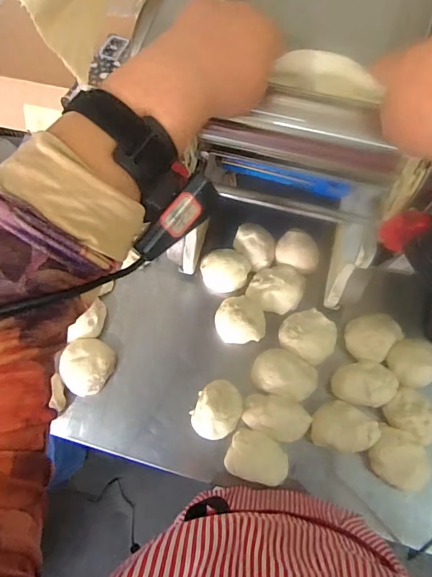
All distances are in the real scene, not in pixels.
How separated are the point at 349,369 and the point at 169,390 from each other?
258mm

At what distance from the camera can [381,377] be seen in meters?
0.551

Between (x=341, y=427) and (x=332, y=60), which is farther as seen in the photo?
(x=341, y=427)

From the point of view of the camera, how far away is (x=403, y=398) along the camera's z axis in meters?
0.555

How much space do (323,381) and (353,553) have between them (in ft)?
0.759

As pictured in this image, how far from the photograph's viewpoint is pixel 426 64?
27.0 cm

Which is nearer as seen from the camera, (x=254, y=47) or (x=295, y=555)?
(x=254, y=47)

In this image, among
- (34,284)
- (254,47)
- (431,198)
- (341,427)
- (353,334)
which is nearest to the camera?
(34,284)

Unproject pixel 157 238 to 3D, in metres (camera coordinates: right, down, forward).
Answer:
(-0.040, -0.034, 0.280)

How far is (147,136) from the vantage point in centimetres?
24.0

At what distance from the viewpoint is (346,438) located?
20.72 inches

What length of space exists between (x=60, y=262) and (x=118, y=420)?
0.401 meters

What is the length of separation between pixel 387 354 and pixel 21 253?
0.521 metres

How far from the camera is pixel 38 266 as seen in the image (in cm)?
21.6

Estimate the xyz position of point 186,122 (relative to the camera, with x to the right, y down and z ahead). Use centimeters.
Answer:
(-1.8, -10.2, 25.3)

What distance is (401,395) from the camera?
559 millimetres

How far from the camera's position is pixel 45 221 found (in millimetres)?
215

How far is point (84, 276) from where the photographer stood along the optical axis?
0.240 m

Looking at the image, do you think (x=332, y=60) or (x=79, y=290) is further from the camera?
(x=332, y=60)

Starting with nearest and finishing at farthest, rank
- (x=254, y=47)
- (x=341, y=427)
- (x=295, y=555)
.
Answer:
(x=254, y=47)
(x=295, y=555)
(x=341, y=427)

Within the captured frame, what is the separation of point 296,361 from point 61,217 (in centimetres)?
42.8

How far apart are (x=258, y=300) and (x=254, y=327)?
0.135 ft

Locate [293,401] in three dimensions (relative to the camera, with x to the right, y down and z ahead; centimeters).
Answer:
(10.3, 15.1, 55.2)
